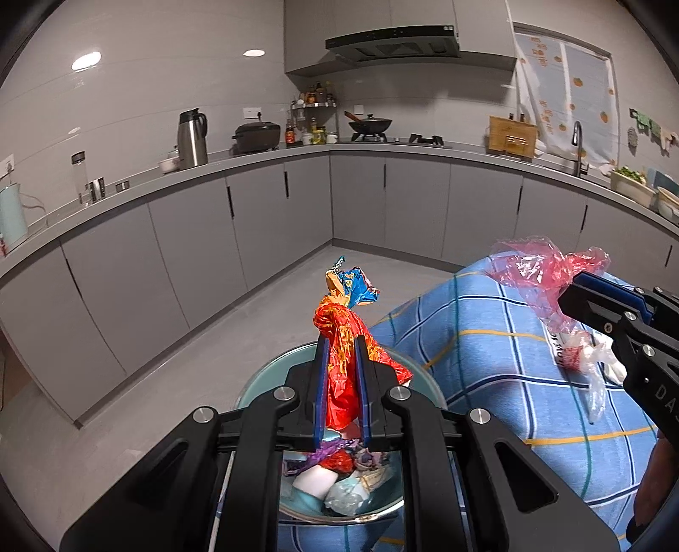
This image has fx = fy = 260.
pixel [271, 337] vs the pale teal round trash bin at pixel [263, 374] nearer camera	pale teal round trash bin at pixel [263, 374]
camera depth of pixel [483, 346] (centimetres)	28
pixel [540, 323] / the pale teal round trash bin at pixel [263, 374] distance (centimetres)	39
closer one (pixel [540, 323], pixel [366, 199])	pixel [540, 323]
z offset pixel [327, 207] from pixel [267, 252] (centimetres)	39
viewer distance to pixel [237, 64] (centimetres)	130
